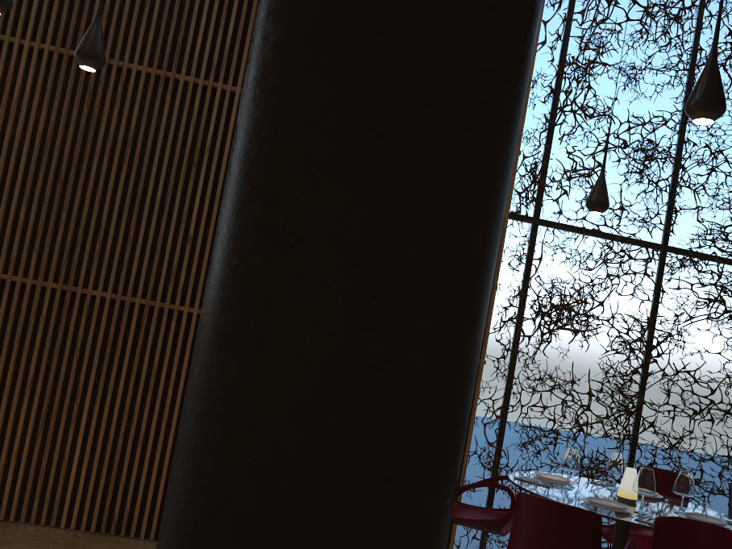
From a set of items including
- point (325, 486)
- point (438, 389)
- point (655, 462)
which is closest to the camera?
point (325, 486)

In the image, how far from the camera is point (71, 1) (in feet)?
19.9

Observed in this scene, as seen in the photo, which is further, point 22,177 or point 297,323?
point 22,177

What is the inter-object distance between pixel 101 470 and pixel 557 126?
5219mm

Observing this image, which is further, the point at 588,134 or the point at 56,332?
the point at 588,134

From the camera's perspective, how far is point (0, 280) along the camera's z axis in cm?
579

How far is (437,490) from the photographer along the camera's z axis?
2.15 ft

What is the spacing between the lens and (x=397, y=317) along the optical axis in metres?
0.62

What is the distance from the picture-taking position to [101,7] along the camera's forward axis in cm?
468

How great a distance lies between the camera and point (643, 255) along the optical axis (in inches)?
279

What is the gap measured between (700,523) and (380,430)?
3.91 meters

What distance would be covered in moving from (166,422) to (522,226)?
12.3ft

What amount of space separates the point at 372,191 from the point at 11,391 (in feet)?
19.7

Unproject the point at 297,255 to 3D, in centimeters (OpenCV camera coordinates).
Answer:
(-6, -2, 62)

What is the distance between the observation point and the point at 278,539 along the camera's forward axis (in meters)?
0.59

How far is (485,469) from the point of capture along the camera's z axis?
22.0 ft

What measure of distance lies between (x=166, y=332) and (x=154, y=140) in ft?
5.32

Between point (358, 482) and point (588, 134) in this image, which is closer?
point (358, 482)

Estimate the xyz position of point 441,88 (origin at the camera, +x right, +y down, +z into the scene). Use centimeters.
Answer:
(7, -16, 64)

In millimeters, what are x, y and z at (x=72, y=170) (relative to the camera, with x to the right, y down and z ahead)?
(-2413, -853, 5919)

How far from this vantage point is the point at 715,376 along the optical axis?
23.3 ft

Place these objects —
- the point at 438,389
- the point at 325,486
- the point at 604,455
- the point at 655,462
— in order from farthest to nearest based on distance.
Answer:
the point at 655,462, the point at 604,455, the point at 438,389, the point at 325,486

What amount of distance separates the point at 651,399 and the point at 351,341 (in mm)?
7087
